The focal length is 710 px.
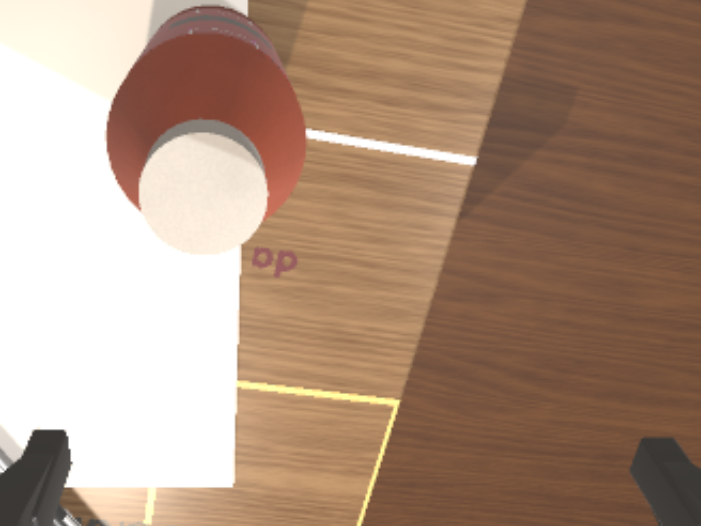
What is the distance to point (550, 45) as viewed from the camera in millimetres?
945

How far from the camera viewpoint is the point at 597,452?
1249 mm

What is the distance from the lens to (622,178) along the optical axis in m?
1.040

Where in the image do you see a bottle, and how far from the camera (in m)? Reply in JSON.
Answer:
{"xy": [204, 155], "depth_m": 0.159}

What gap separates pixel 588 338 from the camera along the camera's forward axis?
3.761ft

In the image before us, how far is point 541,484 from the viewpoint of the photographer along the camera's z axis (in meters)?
1.262

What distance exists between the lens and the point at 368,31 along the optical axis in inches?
11.87

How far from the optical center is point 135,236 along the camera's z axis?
318 millimetres
